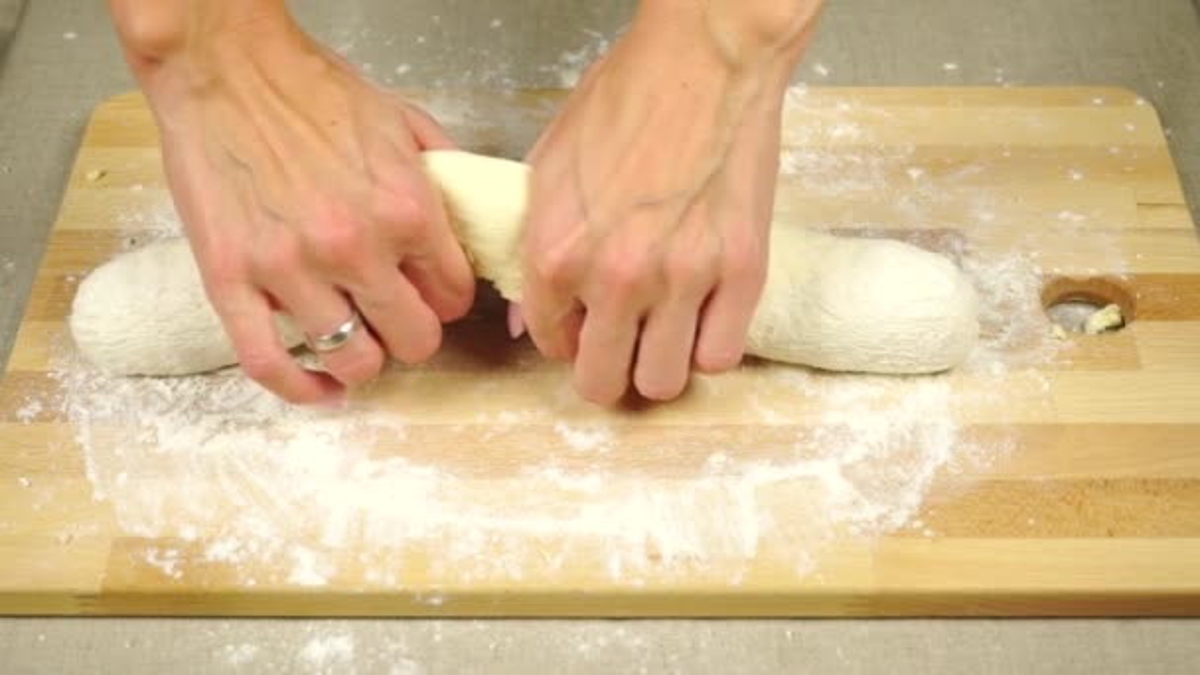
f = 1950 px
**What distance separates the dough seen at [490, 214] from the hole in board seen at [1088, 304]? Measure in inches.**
About 9.9 inches.

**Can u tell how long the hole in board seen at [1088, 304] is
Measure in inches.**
About 1.4 inches.

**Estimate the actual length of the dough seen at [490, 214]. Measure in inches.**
About 13.3 inches.

